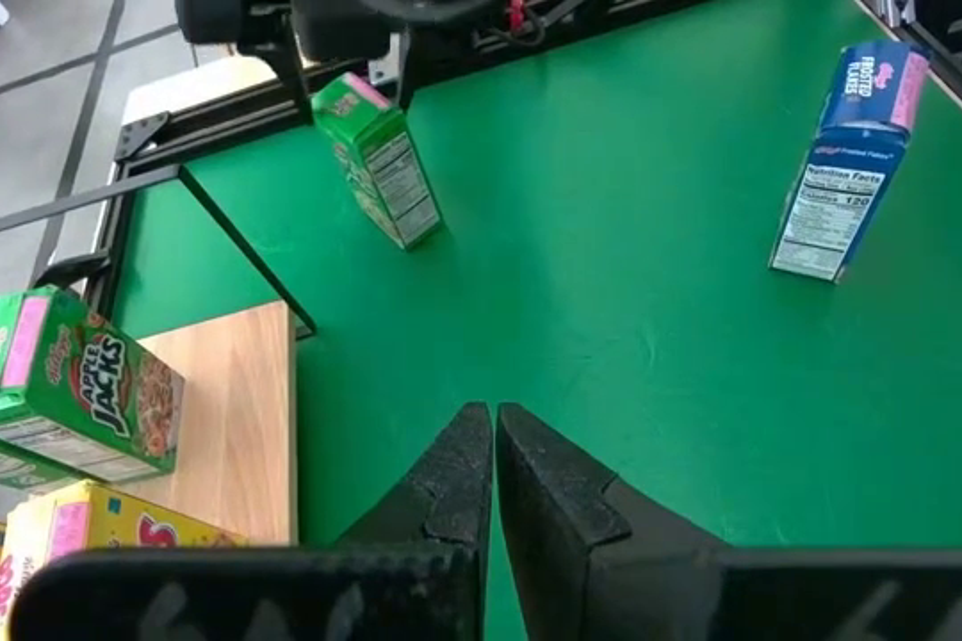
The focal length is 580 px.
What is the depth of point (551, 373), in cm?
39.5
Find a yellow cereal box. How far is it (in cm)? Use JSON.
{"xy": [84, 517], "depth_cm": 23.3}
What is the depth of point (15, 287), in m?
1.945
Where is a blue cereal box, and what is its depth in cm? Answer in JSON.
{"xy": [880, 73], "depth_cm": 29.7}
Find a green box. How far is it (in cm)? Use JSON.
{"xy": [360, 121], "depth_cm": 38.6}
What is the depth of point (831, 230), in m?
0.342
